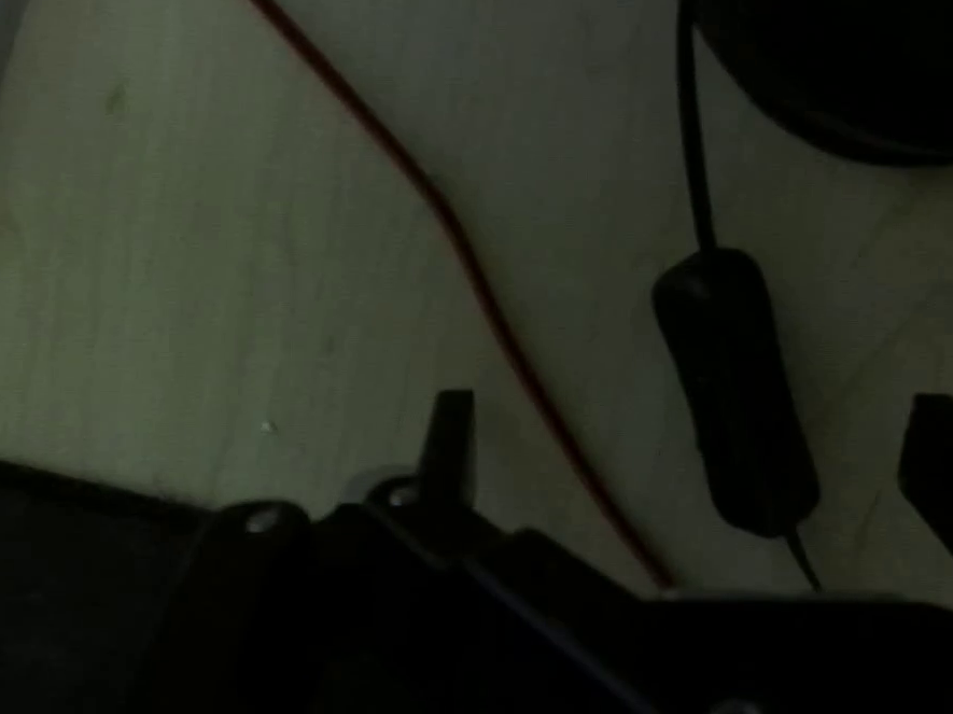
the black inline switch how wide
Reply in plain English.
The span of the black inline switch from edge to edge is 0.019 metres.
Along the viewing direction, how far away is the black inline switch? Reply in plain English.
The range from the camera to the black inline switch is 0.153 metres.
